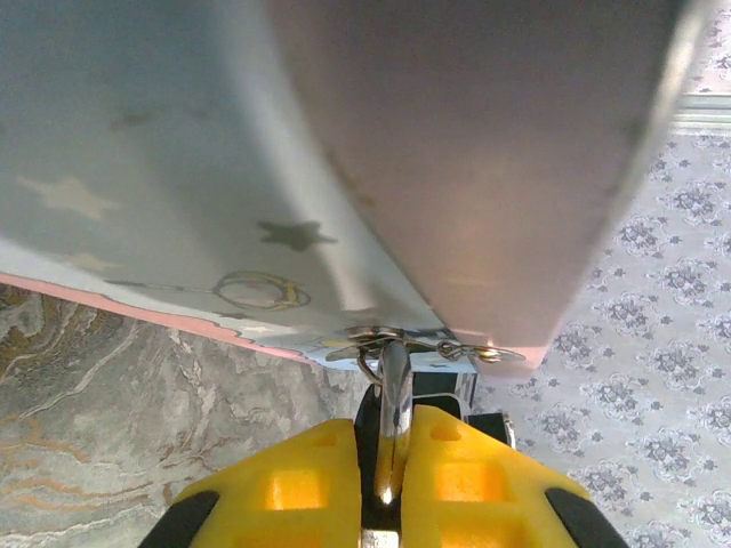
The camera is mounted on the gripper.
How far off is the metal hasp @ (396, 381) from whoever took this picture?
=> 0.075 m
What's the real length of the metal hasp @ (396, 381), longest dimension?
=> 0.027 m
